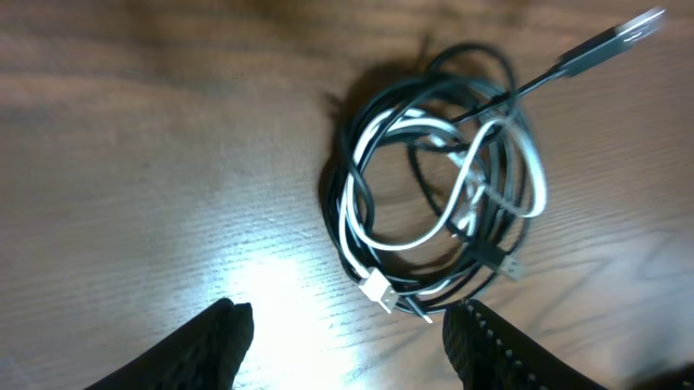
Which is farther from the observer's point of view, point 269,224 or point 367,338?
point 367,338

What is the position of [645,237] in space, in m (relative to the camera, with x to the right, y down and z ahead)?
(0.283, 0.040, 0.333)

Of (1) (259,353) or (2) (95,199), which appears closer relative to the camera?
(2) (95,199)

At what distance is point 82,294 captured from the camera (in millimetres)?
176

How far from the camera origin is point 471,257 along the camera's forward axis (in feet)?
0.755

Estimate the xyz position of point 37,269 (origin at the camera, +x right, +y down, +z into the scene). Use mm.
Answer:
(-149, 35, 166)

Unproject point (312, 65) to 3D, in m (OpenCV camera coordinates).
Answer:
(-0.020, -0.069, 0.187)

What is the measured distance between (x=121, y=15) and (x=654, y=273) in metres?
0.482

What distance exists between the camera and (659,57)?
277 mm

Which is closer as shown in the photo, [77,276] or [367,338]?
[77,276]

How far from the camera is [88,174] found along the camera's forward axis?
0.538 ft

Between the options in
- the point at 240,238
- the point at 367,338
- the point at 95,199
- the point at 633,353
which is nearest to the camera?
the point at 95,199

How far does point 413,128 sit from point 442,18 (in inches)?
2.69

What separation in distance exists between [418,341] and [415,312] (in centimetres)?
4.9

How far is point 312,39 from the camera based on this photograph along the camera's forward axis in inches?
7.22

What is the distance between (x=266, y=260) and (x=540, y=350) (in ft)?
0.534

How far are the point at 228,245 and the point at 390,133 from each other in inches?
4.33

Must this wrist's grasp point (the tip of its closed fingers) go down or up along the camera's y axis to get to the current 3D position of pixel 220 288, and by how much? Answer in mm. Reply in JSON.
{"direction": "down", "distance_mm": 19}

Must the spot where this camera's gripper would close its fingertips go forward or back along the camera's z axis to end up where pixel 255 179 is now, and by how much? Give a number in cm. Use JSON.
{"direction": "forward", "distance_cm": 9.6}

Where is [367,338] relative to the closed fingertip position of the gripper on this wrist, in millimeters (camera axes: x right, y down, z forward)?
(13, 66, 150)

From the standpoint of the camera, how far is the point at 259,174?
19.2 centimetres

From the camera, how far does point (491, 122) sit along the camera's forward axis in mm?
204

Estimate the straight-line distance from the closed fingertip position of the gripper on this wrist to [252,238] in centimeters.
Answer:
11.7

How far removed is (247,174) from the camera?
18.9 cm

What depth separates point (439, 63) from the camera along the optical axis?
208 mm

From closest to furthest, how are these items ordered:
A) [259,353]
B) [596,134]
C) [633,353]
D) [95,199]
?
[95,199], [259,353], [596,134], [633,353]

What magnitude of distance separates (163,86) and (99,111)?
3.0 centimetres
